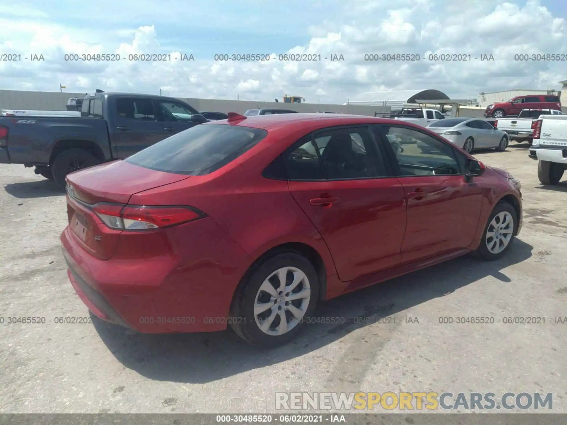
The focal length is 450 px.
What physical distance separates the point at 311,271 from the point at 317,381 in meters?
0.77

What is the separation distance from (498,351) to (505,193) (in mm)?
2156

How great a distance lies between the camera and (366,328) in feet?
11.7

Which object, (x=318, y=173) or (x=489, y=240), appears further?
(x=489, y=240)

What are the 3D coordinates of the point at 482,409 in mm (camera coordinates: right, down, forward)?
(1207, 1198, 2715)

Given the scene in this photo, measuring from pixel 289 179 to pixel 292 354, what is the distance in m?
1.26

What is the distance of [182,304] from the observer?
2.80 metres

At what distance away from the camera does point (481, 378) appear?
2.97m

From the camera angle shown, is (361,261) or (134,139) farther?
(134,139)

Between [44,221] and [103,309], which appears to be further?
[44,221]

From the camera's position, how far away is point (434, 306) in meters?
3.94

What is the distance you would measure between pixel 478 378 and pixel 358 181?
64.5 inches

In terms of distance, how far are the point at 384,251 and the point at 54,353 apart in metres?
2.63

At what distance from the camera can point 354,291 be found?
12.8ft

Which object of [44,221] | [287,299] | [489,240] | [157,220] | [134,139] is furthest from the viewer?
[134,139]

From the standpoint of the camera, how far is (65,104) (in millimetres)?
29812

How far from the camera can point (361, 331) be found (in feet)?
11.5

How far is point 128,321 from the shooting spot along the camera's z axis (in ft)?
9.06

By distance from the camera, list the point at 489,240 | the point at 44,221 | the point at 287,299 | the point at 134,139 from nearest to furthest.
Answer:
the point at 287,299 < the point at 489,240 < the point at 44,221 < the point at 134,139

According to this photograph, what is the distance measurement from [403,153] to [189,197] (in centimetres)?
222

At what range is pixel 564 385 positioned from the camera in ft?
9.62

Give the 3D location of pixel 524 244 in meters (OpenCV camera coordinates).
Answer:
(3.06, 0.41, 5.68)

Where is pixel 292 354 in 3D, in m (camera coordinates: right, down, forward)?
(0.06, 1.02, 3.21)
